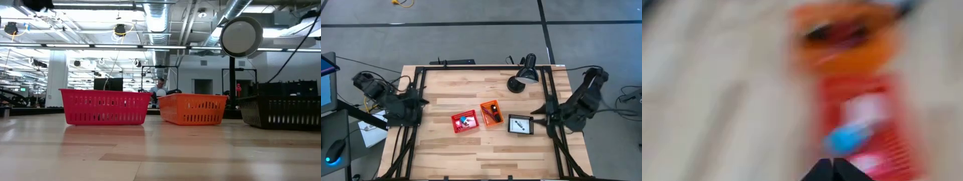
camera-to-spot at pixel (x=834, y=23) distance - 51.1 centimeters
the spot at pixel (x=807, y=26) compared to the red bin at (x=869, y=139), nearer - The red bin at (x=869, y=139)
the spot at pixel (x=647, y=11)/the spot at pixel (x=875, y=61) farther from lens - The spot at pixel (x=647, y=11)
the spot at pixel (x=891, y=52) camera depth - 50.8 centimeters
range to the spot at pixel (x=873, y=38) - 51.5 centimeters
